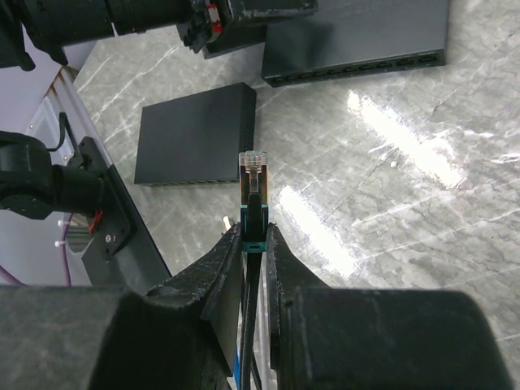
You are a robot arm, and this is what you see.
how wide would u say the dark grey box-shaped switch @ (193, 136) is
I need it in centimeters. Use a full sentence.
The dark grey box-shaped switch @ (193, 136) is approximately 10.0 cm in width.

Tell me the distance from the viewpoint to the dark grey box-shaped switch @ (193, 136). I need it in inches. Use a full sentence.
From the lens, the dark grey box-shaped switch @ (193, 136) is about 13.8 in away.

